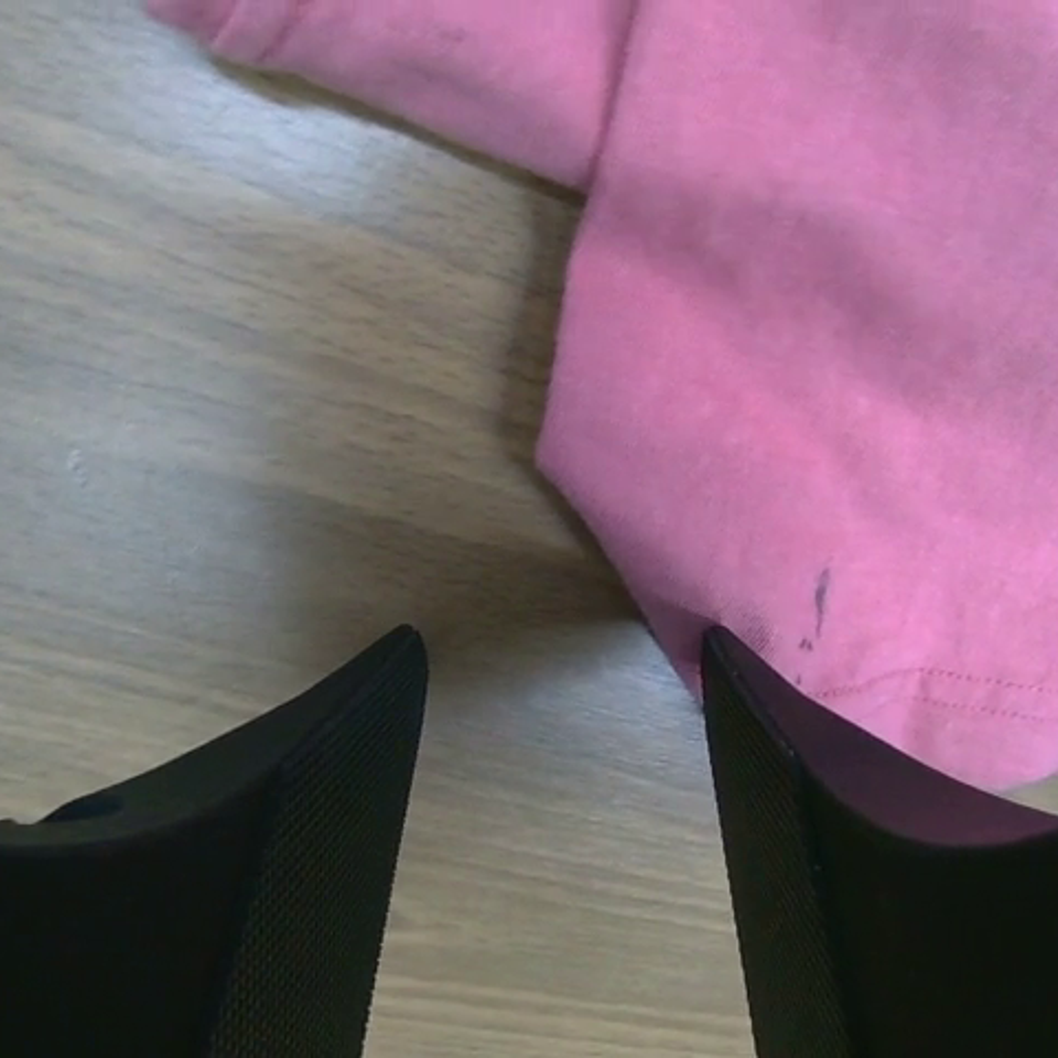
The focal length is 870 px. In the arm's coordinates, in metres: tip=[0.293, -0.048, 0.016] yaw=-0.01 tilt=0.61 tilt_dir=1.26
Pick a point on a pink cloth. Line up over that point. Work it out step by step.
Pink cloth: at (924, 386)
Where the gripper would land: (553, 617)
Error right in the picture ~ 0.061 m
Error up in the picture ~ 0.042 m
Picture right, in the arm's axes = (cos(yaw), sin(yaw)) = (cos(-0.01), sin(-0.01)) = (1.000, -0.010)
Picture up, in the arm's axes = (-sin(yaw), cos(yaw)) = (0.010, 1.000)
Move = error right * picture right + error up * picture up = 0.061 * (1.000, -0.010) + 0.042 * (0.010, 1.000) = (0.061, 0.041) m
Target = tip + move = (0.293, -0.048) + (0.061, 0.041) = (0.354, -0.007) m
Distance to move = sqrt(0.061**2 + 0.041**2) = 0.073 m
Lined up before the move (within 0.02 m)? 0.073 >= 0.02, so no
